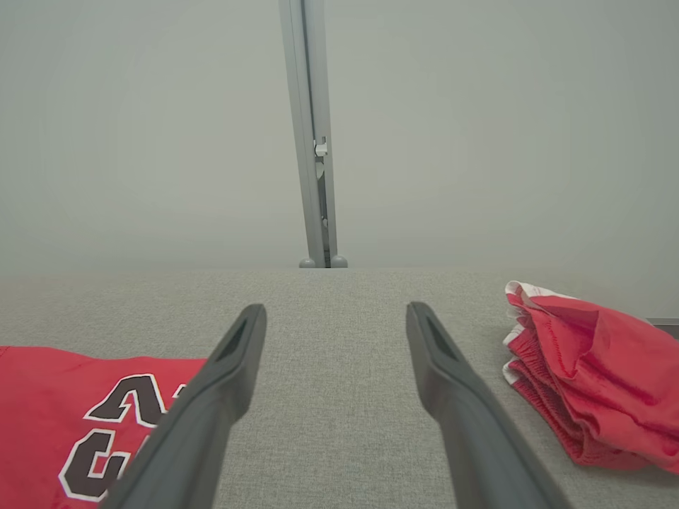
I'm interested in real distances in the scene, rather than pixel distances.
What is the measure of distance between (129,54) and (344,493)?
2.654 ft

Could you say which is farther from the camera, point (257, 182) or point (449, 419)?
point (257, 182)

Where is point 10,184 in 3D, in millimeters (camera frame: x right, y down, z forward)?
(-776, -166, 792)

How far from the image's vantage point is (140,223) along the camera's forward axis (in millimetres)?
812

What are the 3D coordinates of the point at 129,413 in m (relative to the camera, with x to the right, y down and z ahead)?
(-0.149, 0.112, 0.233)

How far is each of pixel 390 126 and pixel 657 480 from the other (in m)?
0.635

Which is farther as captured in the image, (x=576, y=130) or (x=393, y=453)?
(x=576, y=130)

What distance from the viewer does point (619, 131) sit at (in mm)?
655

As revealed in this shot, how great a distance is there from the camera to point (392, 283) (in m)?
0.454

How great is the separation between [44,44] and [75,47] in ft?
0.208

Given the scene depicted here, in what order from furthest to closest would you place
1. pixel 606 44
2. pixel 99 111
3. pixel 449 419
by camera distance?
pixel 99 111 → pixel 606 44 → pixel 449 419

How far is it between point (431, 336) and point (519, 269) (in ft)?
1.481

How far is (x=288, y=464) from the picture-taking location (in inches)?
9.08

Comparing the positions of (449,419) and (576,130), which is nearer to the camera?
(449,419)

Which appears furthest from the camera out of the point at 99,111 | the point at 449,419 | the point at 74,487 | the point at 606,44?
the point at 99,111

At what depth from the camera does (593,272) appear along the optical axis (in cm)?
77.1

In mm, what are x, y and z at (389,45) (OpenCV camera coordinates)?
(86, -369, 644)

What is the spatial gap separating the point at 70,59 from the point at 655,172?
1.148 meters

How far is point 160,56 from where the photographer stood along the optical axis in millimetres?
668

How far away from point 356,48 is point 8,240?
960mm

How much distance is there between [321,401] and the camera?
277 mm

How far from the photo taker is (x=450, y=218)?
0.760 metres

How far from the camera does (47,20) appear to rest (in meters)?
0.646
